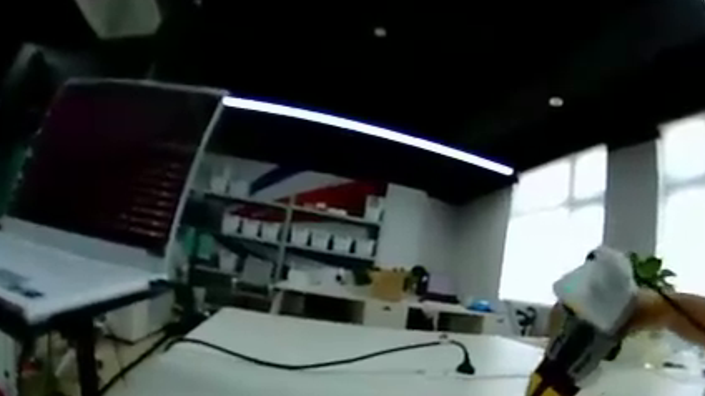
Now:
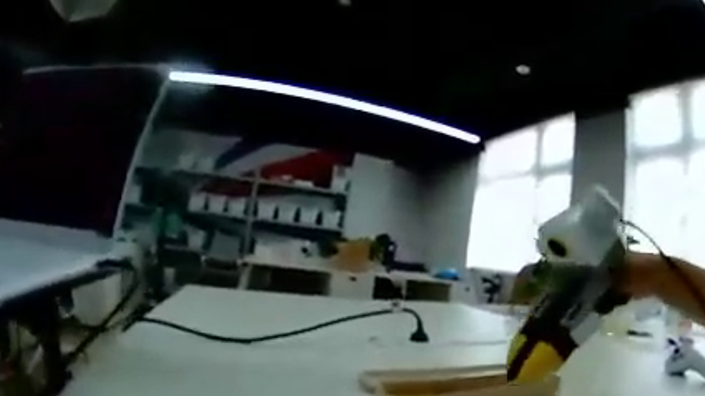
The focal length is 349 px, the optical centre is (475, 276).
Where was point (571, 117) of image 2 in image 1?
[603, 148]
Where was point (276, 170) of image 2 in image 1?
[310, 198]
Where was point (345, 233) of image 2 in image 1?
[377, 263]
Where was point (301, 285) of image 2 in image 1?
[334, 312]
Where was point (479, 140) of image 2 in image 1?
[512, 172]
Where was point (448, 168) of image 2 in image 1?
[481, 200]
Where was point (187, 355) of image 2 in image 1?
[234, 379]
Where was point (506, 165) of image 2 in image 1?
[539, 197]
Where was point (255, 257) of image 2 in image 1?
[288, 282]
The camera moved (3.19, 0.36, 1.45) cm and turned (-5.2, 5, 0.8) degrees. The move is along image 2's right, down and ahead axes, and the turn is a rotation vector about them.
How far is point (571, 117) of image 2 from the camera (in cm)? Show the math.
Match in image 1: (603, 148)
Lens distortion: too large to triangulate
Depth by eye ≈ 329.7 cm
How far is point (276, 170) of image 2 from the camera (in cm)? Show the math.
Match in image 1: (310, 198)
Lens distortion: too large to triangulate
Depth by eye ≈ 428.8 cm
